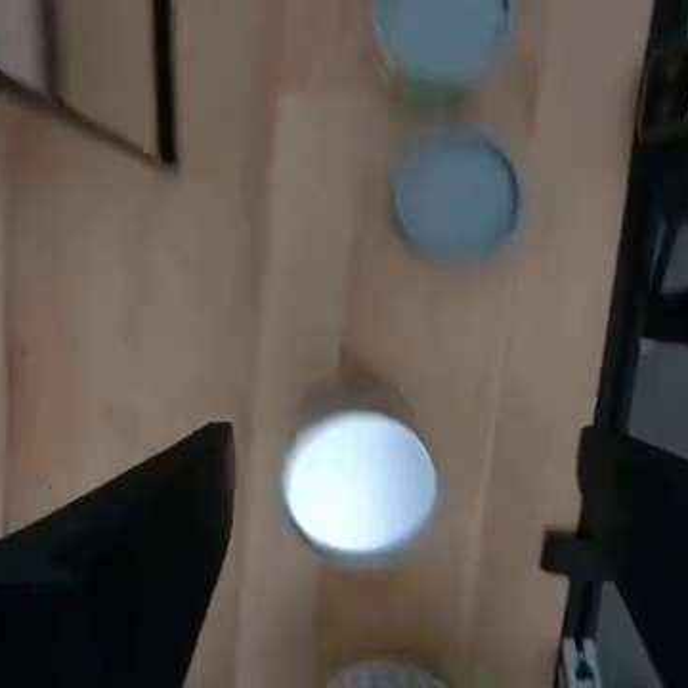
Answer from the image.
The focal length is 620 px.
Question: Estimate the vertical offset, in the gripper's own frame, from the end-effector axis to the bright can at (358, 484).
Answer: 3.3 in down

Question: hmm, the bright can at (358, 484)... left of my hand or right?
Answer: left

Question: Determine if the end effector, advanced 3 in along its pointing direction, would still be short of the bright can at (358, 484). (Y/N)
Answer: Y

